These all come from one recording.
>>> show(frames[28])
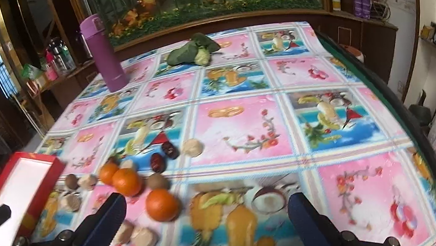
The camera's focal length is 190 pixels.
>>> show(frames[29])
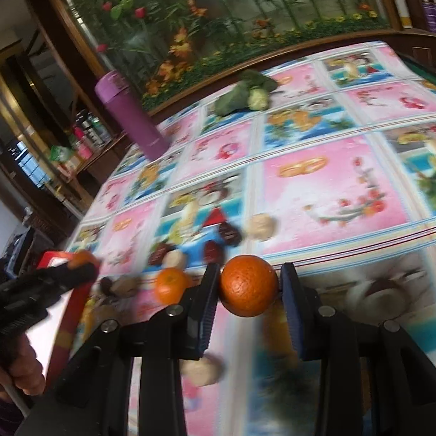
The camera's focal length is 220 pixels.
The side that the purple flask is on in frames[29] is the left.
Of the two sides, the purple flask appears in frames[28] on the left.
